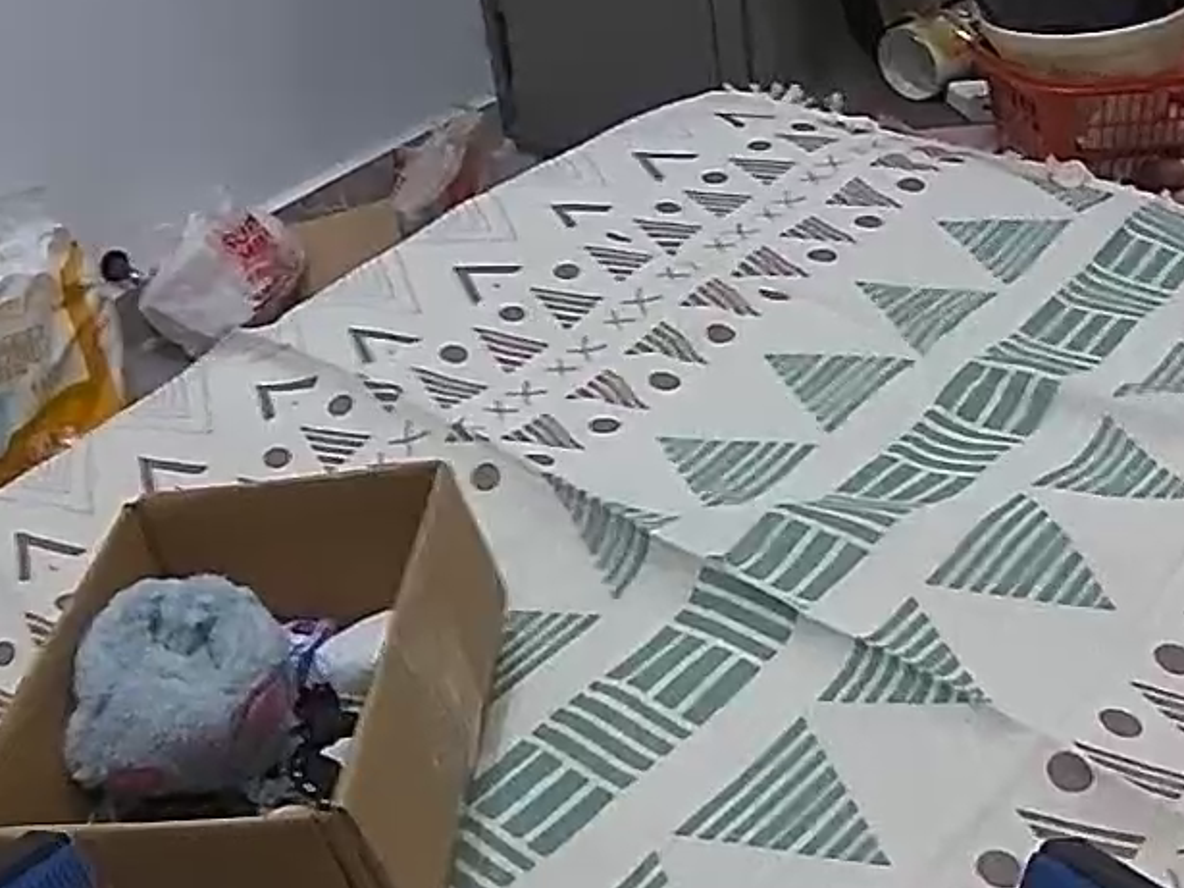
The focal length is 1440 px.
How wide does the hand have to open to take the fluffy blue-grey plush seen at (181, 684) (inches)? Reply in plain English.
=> In reality, the fluffy blue-grey plush seen at (181, 684) is 3.2 inches wide.
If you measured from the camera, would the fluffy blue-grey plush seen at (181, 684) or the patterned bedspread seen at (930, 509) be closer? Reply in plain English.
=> Of the fluffy blue-grey plush seen at (181, 684) and the patterned bedspread seen at (930, 509), the one in front from the camera's view is the fluffy blue-grey plush.
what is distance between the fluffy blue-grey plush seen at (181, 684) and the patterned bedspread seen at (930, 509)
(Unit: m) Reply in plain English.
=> The distance separating the fluffy blue-grey plush seen at (181, 684) and the patterned bedspread seen at (930, 509) is roughly 0.321 meters.
